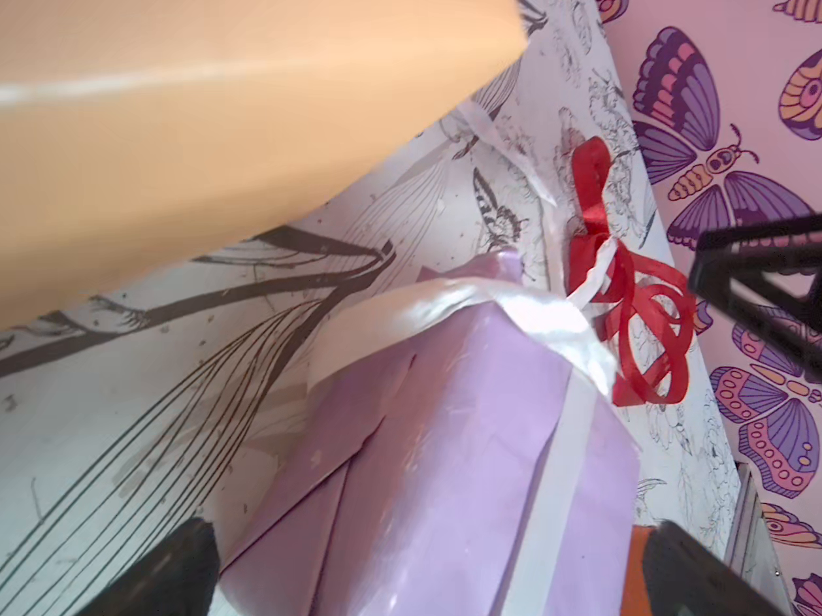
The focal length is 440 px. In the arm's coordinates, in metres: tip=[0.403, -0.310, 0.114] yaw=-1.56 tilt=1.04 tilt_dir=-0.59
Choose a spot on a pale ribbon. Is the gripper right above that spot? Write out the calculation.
Pale ribbon: pixel (438, 302)
Going straight down, the gripper lands at: (334, 525)
Offset right in the picture ≈ 0.026 m
Offset up in the picture ≈ 0.064 m
Picture right, in the arm's axes = (cos(yaw), sin(yaw)) = (cos(-1.56), sin(-1.56)) = (0.011, -1.000)
Picture up, in the arm's axes = (-sin(yaw), cos(yaw)) = (1.000, 0.011)
Move = offset right · picture right + offset up · picture up = 0.026 · (0.011, -1.000) + 0.064 · (1.000, 0.011) = (0.064, -0.025) m
Target = tip + move = (0.403, -0.310) + (0.064, -0.025) = (0.467, -0.335) m
Length of the move = √(0.064² + (-0.025)²) = 0.069 m
Lined up (within 0.02 m)? 0.069 ≥ 0.02, so no
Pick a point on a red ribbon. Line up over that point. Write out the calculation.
Red ribbon: pixel (591, 177)
Going straight down, the gripper lands at: (334, 525)
Offset right in the picture ≈ 0.265 m
Offset up in the picture ≈ 0.238 m
Picture right, in the arm's axes = (cos(yaw), sin(yaw)) = (cos(-1.56), sin(-1.56)) = (0.011, -1.000)
Picture up, in the arm's axes = (-sin(yaw), cos(yaw)) = (1.000, 0.011)
Move = offset right · picture right + offset up · picture up = 0.265 · (0.011, -1.000) + 0.238 · (1.000, 0.011) = (0.241, -0.262) m
Target = tip + move = (0.403, -0.310) + (0.241, -0.262) = (0.644, -0.572) m
Length of the move = √(0.241² + (-0.262)²) = 0.356 m
Lined up already (within 0.02 m)? 0.356 ≥ 0.02, so no
